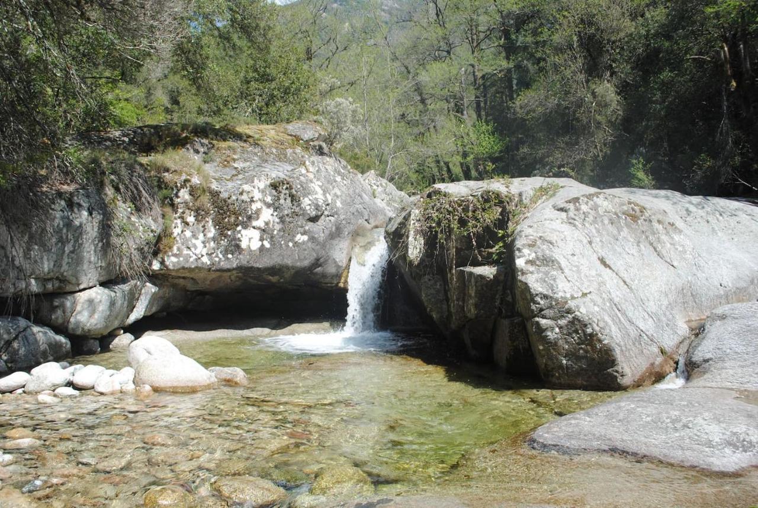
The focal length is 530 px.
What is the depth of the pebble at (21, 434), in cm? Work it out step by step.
Edges: (5, 435), (35, 433)
True size ≈ 28.1 cm
Apparent size = sqrt((35 - 5)^2 + (435 - 433)^2) = 30 px
Distance = focal length * true size / apparent size = 530 * 28.1 / 30 = 496.4 cm
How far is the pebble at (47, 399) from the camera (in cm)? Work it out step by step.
Edges: (36, 397), (60, 400)
True size ≈ 28.0 cm
Apparent size = sqrt((60 - 36)^2 + (400 - 397)^2) = 24 px
Distance = focal length * true size / apparent size = 530 * 28.0 / 24 = 618.3 cm
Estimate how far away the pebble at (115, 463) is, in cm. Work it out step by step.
Edges: (95, 468), (131, 458)
True size ≈ 31.5 cm
Apparent size = sqrt((131 - 95)^2 + (468 - 458)^2) = 37 px
Distance = focal length * true size / apparent size = 530 * 31.5 / 37 = 451.2 cm
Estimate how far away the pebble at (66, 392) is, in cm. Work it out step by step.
Edges: (53, 391), (79, 391)
True size ≈ 32.6 cm
Apparent size = 79 - 53 = 26 px
Distance = focal length * true size / apparent size = 530 * 32.6 / 26 = 664.5 cm
